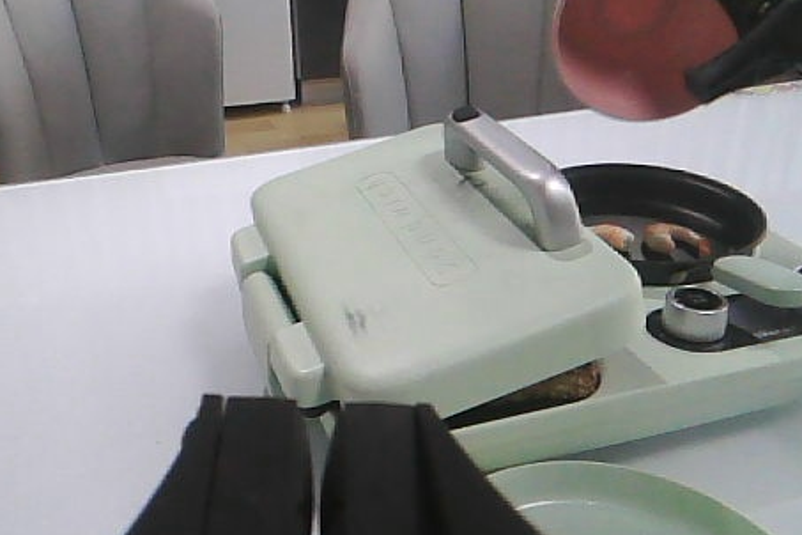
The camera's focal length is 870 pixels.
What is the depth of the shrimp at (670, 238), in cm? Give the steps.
Actual span ≈ 4.4 cm
Edges: (643, 236), (708, 242)
Span in pixels = √((708 - 643)² + (242 - 236)²) = 65 px
Depth = focal length × actual span / span in pixels = 870 × 4.4 / 65 = 58.9 cm
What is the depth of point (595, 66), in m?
0.577
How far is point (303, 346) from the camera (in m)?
0.463
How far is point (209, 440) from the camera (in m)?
0.104
